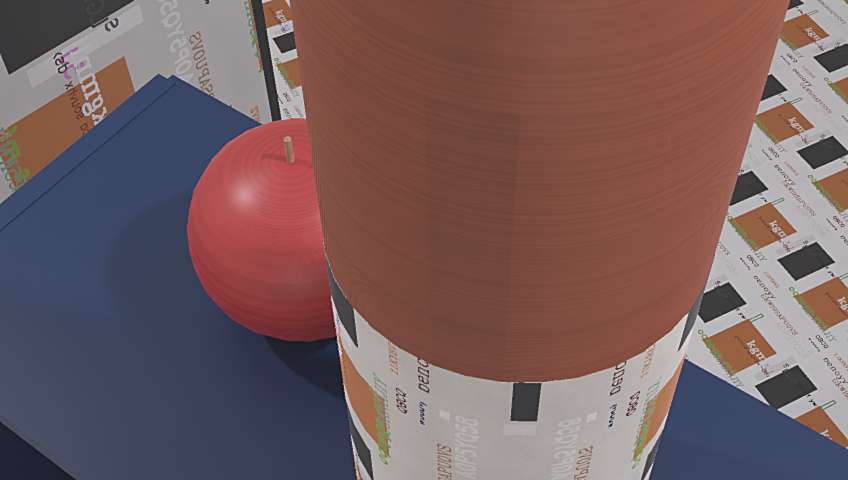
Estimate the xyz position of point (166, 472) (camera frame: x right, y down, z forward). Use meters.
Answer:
(-0.087, 0.079, 0.395)

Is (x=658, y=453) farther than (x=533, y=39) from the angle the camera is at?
Yes

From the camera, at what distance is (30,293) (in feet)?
1.449

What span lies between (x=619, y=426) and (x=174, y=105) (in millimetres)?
300

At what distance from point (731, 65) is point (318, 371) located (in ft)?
0.867

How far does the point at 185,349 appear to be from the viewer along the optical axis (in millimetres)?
425

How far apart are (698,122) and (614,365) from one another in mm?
68

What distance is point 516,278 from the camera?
0.207m

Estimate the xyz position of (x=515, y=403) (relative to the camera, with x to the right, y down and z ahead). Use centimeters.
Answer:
(1.9, 3.4, 24.2)

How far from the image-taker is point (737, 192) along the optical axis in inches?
81.63

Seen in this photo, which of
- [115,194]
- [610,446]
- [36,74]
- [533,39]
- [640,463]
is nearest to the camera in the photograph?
[533,39]

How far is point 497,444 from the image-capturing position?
256 millimetres

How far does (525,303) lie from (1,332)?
281mm

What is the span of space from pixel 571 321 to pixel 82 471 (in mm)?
237

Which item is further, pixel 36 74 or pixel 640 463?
pixel 36 74

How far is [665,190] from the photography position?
195mm

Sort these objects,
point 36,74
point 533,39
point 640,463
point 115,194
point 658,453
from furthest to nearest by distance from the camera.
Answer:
1. point 36,74
2. point 115,194
3. point 658,453
4. point 640,463
5. point 533,39

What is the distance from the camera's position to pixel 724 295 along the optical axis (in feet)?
6.358

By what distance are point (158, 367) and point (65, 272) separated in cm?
6.0

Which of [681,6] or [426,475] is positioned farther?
[426,475]

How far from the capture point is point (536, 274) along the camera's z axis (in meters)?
0.206

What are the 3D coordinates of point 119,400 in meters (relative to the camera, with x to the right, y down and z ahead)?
(-0.108, 0.057, 0.412)

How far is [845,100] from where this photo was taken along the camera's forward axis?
2207mm
